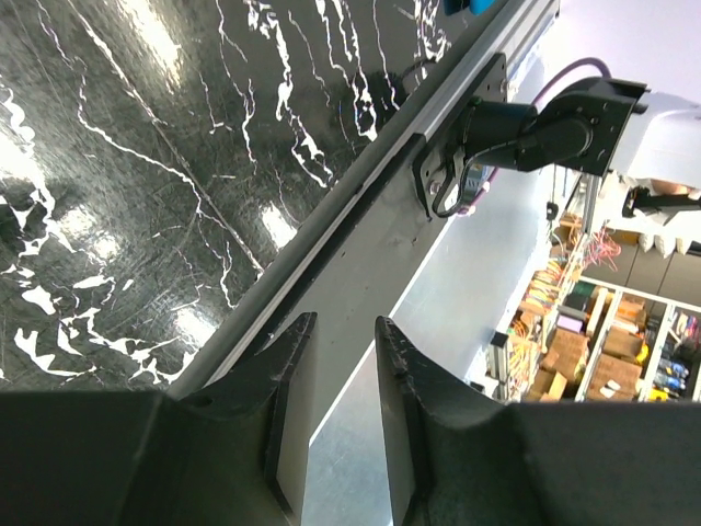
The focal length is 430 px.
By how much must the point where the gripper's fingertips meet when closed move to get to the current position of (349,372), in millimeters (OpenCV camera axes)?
(0, 77, 241)

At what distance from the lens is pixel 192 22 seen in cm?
19.2

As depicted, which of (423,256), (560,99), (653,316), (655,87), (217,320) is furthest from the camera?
(653,316)

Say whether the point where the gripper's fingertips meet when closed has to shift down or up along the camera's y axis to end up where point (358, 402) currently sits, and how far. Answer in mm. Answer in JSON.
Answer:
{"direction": "down", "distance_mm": 116}

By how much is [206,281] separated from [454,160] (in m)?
0.275

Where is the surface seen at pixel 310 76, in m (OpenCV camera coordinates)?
(-0.025, -0.116, 0.258)

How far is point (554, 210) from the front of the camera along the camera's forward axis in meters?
0.893

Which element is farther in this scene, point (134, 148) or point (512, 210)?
point (512, 210)

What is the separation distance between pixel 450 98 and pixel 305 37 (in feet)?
0.668

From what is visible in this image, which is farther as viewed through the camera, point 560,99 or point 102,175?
point 560,99

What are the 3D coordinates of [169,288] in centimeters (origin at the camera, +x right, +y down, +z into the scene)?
(-9.5, 1.1, 22.2)

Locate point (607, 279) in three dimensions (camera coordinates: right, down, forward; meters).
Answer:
(2.347, 0.120, 3.896)

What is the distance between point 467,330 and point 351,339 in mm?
327

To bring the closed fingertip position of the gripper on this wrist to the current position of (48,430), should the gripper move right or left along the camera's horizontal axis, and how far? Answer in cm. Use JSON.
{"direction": "left", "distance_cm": 2.1}

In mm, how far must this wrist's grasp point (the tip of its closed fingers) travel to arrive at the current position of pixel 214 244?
120

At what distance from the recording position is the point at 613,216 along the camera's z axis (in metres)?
1.323

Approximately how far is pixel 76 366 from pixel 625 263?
459.7 centimetres

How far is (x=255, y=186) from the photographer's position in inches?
9.78

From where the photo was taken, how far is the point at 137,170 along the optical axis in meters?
0.191

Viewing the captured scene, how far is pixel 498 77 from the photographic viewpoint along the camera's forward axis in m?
0.467

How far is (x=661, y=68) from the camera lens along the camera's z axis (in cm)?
57.0

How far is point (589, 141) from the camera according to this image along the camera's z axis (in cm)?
35.6

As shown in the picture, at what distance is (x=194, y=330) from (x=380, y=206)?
0.185 m

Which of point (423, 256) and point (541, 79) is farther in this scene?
point (541, 79)

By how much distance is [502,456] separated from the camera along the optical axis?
3.7 cm

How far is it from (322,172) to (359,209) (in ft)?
0.198

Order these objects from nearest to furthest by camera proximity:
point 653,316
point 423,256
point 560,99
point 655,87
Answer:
point 560,99 < point 423,256 < point 655,87 < point 653,316
